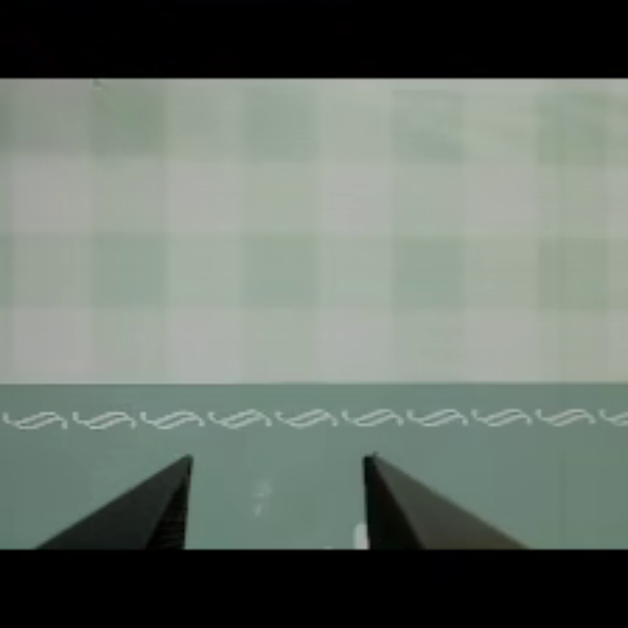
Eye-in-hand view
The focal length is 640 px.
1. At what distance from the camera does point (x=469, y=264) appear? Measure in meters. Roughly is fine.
0.35 m
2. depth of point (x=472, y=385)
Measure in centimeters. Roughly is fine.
35 cm
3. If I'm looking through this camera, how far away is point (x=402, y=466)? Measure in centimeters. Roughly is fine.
35 cm
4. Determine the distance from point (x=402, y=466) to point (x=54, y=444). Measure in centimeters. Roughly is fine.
18 cm
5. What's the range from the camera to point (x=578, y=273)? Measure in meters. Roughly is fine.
0.36 m
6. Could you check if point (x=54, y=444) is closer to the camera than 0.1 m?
no
